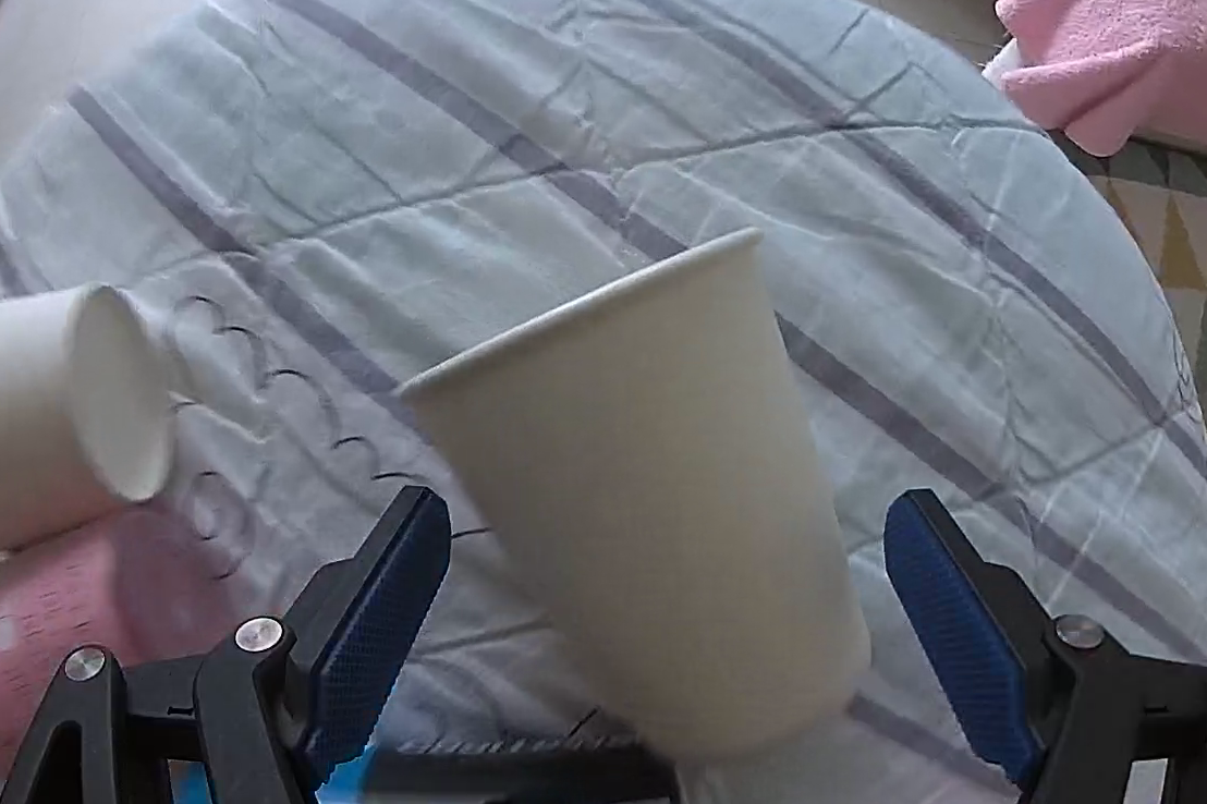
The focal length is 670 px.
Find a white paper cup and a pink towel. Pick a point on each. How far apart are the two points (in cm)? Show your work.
White paper cup: pixel (631, 440), depth ~ 9.4 cm
Pink towel: pixel (1133, 37), depth ~ 45.7 cm
Difference across the image ~ 51.0 cm
Depth difference = 45.7 - 9.4 = 36.3 cm
Distance = sqrt(difference across the image**2 + depth difference**2) = sqrt(51.0**2 + 36.3**2) = 62.6 cm
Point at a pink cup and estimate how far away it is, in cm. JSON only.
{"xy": [129, 583], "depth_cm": 10.1}
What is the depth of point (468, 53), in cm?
16.9
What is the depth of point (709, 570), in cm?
10.0
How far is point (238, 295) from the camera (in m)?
0.151
